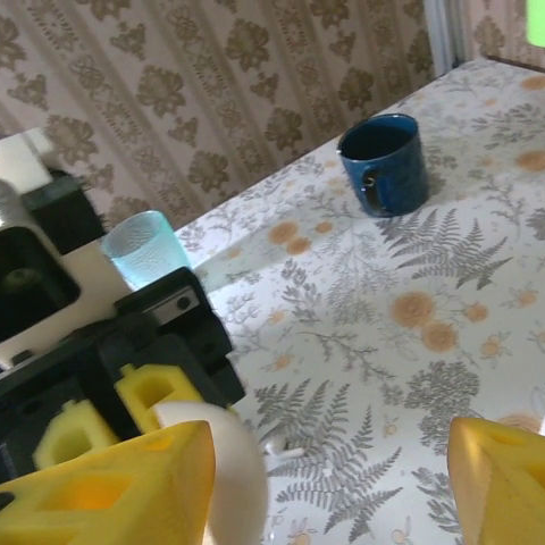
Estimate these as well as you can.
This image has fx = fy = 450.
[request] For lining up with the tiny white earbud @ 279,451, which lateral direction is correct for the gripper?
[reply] left
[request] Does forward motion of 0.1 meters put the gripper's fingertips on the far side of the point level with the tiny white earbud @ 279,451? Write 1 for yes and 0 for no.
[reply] 0
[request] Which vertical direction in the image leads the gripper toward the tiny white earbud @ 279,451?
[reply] down
